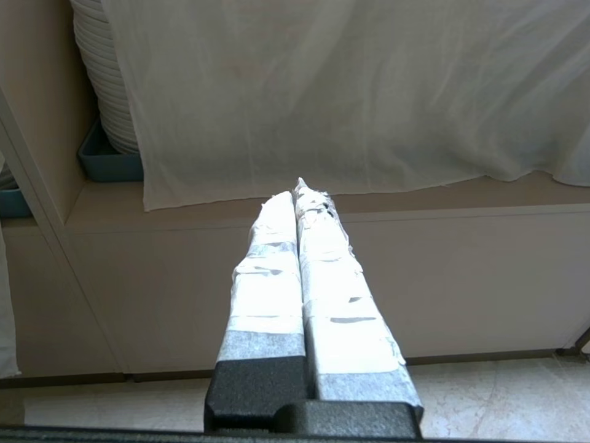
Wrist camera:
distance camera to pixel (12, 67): 365 mm
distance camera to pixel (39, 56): 411 mm
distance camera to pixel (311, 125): 499 mm
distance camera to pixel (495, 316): 674 mm
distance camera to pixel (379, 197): 518 mm
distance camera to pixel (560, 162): 551 mm
